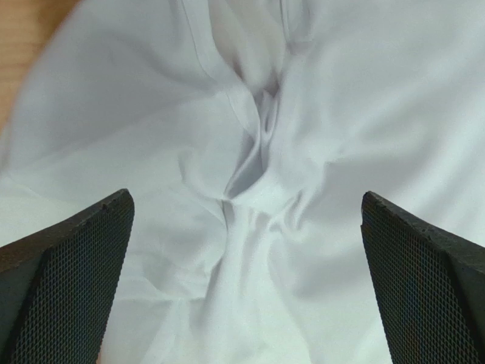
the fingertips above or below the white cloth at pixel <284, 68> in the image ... below
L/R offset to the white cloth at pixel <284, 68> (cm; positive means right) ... +2.4
